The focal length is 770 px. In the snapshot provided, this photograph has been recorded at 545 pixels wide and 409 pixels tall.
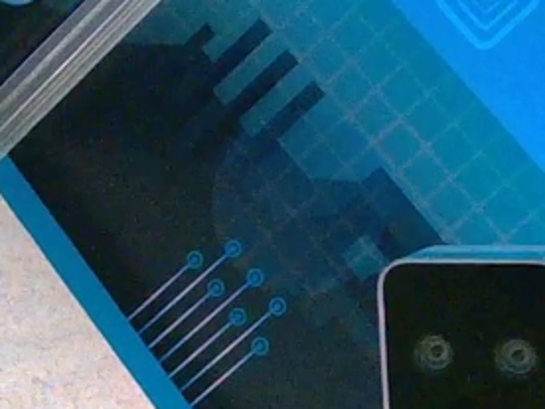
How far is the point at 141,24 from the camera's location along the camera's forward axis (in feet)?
2.76

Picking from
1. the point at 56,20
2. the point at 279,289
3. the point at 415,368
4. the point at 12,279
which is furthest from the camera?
the point at 56,20

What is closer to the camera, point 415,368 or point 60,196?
point 415,368

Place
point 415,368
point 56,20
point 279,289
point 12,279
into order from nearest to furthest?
point 415,368 → point 12,279 → point 279,289 → point 56,20

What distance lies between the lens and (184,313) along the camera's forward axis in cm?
80.8

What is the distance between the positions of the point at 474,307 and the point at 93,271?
72.8cm

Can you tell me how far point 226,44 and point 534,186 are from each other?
344 millimetres

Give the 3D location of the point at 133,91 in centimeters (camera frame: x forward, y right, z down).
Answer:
(84.3, -14.5, -11.9)

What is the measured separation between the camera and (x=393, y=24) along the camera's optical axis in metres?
0.74

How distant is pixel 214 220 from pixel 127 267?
0.11 meters

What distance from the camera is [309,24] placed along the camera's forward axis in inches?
30.51

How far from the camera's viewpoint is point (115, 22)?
83.1 centimetres

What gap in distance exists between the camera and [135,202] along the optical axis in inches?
32.91

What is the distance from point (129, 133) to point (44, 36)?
0.428 ft

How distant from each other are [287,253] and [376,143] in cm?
14.1

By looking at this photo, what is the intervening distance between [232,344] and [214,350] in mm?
21

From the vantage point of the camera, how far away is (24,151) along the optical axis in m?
0.89

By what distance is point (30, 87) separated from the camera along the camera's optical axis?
0.85 meters

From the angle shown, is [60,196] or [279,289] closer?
[279,289]

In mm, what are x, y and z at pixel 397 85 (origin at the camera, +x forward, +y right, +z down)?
(739, 122, -115)

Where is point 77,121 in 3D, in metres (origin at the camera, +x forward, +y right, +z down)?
(0.866, -0.208, -0.090)

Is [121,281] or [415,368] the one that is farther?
[121,281]

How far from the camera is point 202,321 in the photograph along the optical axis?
80.0 centimetres
